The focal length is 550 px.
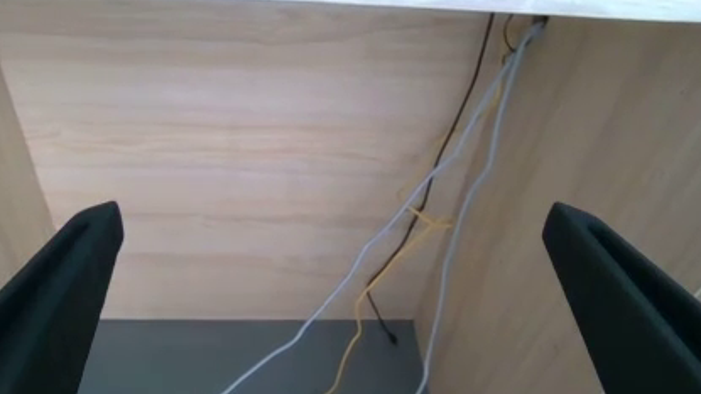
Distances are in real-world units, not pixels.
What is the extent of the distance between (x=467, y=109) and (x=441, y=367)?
48.4cm

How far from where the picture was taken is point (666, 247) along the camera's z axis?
1.756ft

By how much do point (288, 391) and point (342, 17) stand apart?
704mm

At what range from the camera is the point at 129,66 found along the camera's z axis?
775mm

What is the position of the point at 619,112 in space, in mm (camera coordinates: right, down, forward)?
(270, -84, 602)

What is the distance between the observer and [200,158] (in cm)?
89.3

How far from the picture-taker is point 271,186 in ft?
3.110

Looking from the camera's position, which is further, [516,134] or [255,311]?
[255,311]

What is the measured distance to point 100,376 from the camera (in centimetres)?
103.3

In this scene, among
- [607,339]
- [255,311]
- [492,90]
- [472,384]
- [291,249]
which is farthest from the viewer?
[255,311]

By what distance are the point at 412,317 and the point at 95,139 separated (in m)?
0.742

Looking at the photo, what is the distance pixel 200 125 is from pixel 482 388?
0.604 meters

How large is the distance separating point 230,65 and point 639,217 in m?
0.544

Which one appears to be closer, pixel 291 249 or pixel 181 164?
pixel 181 164

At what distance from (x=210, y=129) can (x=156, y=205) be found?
0.627 ft

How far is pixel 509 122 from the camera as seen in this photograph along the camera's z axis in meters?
0.815

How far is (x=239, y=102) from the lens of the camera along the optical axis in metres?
0.834

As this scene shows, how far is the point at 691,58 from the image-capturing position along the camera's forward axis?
1.711 feet

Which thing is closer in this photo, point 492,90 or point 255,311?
point 492,90

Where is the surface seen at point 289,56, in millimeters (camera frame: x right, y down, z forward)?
(-88, -196, 799)

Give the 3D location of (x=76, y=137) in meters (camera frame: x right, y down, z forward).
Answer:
(-0.427, -0.092, 0.837)

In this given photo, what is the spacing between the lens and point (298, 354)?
113.1 cm

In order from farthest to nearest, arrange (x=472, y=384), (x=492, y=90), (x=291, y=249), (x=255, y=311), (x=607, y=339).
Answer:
(x=255, y=311) > (x=291, y=249) > (x=472, y=384) > (x=492, y=90) > (x=607, y=339)
